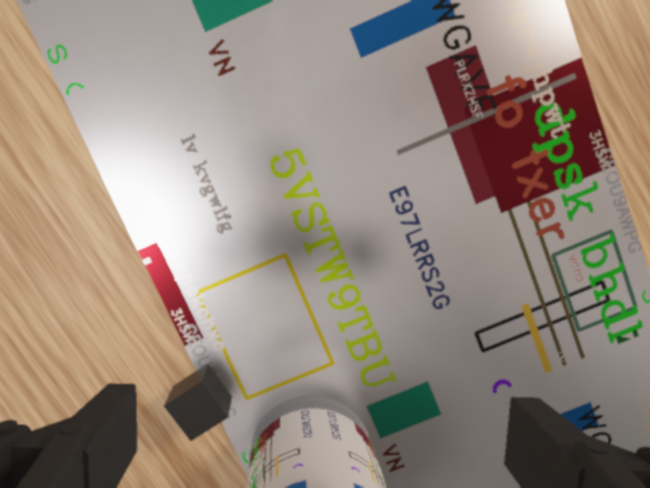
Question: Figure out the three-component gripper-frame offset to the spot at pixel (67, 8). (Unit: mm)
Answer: Left: 120 millimetres, up: 152 millimetres and forward: 119 millimetres.

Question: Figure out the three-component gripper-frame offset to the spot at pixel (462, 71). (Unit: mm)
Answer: Right: 77 millimetres, up: 123 millimetres and forward: 126 millimetres.

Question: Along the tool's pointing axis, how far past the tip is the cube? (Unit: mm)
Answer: 99 millimetres.

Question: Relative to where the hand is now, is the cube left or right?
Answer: Left.

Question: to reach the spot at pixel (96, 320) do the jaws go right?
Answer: No.

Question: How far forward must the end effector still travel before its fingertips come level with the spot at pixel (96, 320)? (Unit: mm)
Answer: 121 millimetres.

